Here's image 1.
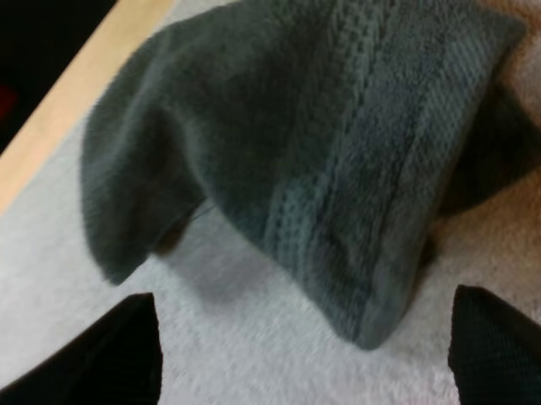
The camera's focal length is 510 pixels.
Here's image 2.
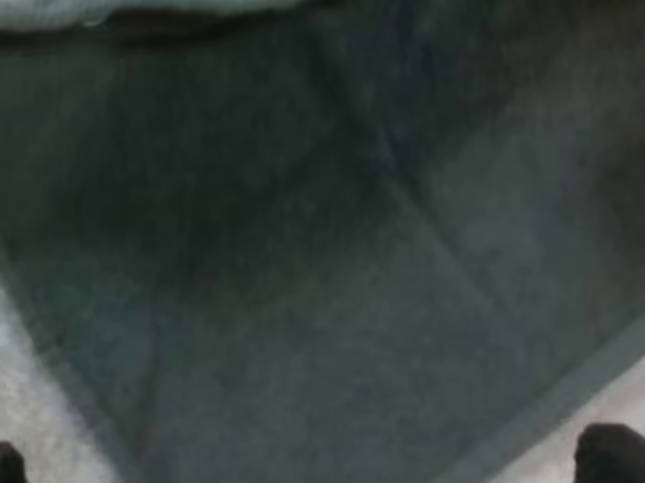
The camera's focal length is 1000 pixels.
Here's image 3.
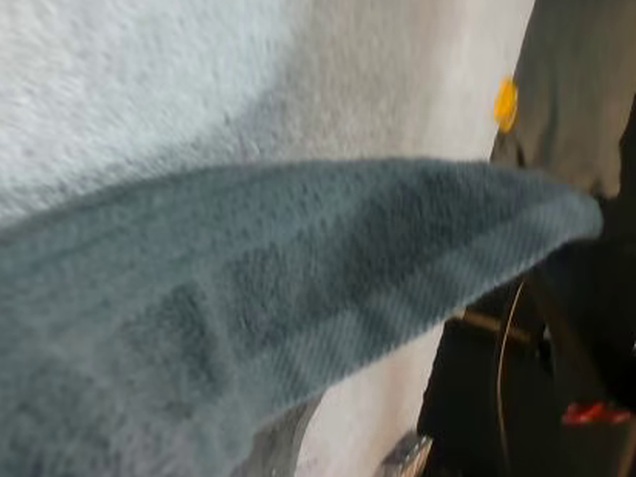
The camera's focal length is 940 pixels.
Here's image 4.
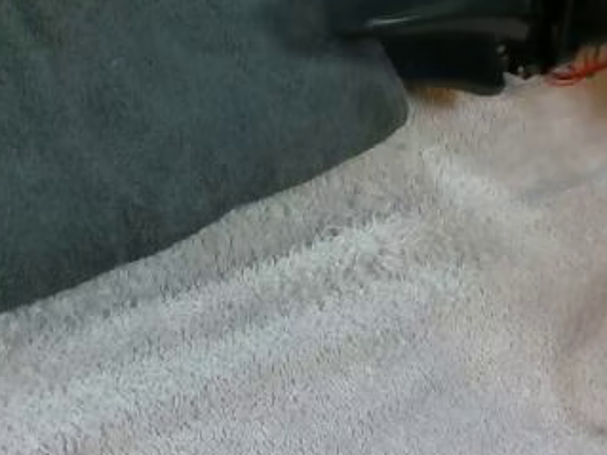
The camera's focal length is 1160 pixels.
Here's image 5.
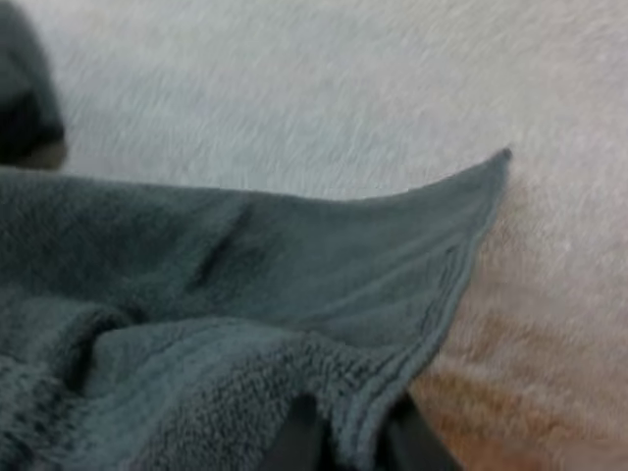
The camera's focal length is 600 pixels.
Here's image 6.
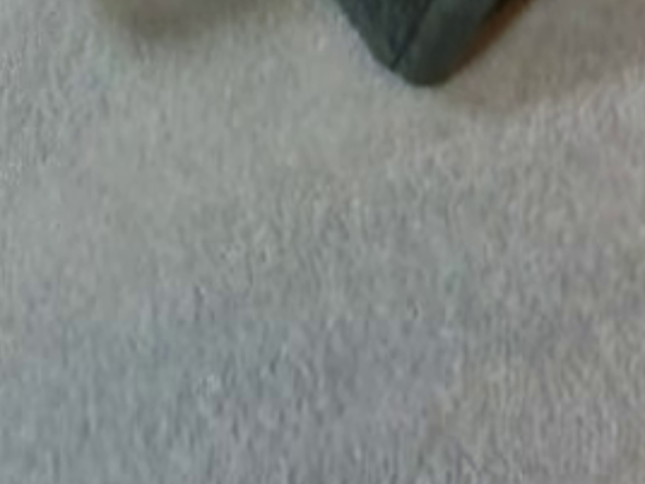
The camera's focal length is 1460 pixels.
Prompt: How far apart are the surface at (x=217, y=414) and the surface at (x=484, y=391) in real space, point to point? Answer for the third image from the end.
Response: 13.3 centimeters

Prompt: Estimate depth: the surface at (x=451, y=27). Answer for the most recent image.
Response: 38.0 centimeters

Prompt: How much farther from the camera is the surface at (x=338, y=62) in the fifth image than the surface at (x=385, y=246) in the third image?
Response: 24.4 centimeters

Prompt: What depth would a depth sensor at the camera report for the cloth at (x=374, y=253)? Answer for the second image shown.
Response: 37.9 centimeters

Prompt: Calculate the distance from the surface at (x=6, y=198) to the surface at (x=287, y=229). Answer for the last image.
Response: 10.9 centimeters

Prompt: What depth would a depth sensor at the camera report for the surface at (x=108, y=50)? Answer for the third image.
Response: 21.8 centimeters

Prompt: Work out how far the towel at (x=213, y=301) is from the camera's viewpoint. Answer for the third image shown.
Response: 18.6 centimeters

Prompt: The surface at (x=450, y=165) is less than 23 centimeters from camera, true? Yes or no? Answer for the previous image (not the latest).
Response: no

